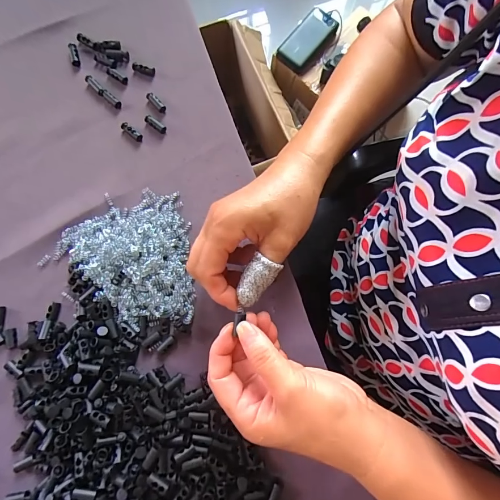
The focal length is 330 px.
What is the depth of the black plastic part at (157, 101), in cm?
35.7
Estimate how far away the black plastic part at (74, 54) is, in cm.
36.6
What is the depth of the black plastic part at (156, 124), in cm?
35.3
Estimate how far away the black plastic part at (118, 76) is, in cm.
36.0
